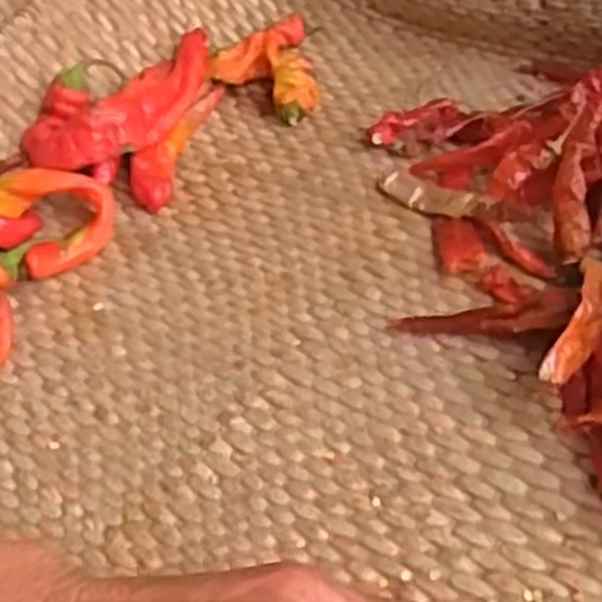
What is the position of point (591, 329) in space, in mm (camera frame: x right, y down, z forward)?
(115, 11, 363)

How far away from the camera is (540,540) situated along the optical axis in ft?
1.102

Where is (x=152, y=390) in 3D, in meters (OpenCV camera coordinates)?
(-0.065, 0.038, 0.416)

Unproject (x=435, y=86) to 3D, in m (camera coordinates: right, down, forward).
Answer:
(0.083, -0.133, 0.559)

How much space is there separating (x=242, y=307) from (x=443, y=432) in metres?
0.120

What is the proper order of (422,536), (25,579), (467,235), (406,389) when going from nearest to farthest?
(25,579)
(422,536)
(406,389)
(467,235)

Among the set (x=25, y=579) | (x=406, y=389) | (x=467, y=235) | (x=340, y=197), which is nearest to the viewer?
(x=25, y=579)

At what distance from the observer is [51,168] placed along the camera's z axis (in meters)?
0.495

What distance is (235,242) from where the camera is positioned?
0.477 metres

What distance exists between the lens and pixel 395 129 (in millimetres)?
505

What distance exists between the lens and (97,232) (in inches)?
19.09

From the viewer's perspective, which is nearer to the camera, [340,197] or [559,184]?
[559,184]

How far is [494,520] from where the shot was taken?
0.344 m

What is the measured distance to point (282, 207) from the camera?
0.491 m

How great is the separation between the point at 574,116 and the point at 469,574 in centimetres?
22.3

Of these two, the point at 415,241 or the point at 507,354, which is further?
the point at 415,241

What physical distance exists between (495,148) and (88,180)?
21.3 cm

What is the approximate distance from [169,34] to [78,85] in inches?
3.19

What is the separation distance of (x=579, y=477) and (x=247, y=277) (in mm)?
185

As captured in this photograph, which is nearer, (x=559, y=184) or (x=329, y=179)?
(x=559, y=184)

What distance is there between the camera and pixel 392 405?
38.5cm

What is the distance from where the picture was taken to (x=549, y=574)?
32.7 centimetres

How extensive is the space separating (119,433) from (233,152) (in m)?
0.200
